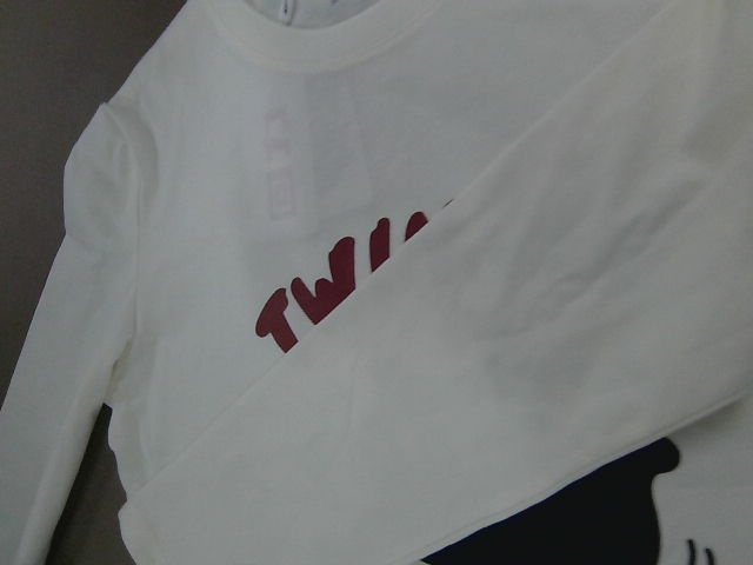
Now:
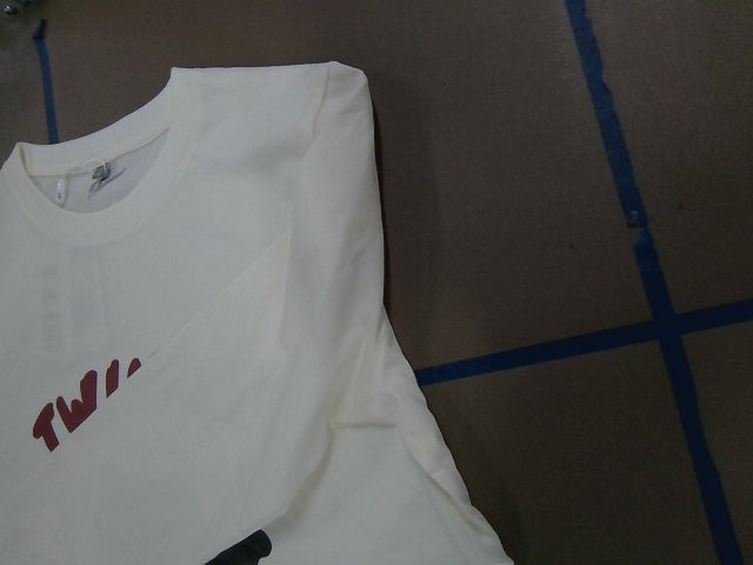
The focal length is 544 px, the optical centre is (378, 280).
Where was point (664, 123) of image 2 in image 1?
out of view
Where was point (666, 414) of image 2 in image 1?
out of view
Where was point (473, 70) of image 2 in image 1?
out of view
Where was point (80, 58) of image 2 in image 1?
out of view
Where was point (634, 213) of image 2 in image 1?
out of view
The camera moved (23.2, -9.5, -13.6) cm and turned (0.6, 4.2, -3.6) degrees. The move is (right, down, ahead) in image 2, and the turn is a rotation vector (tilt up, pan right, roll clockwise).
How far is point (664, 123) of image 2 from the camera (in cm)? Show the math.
Match in image 1: out of view, so can't triangulate
Estimated depth ≈ 29.1 cm
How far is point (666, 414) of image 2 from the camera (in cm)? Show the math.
Match in image 1: out of view, so can't triangulate
Estimated depth ≈ 27.6 cm
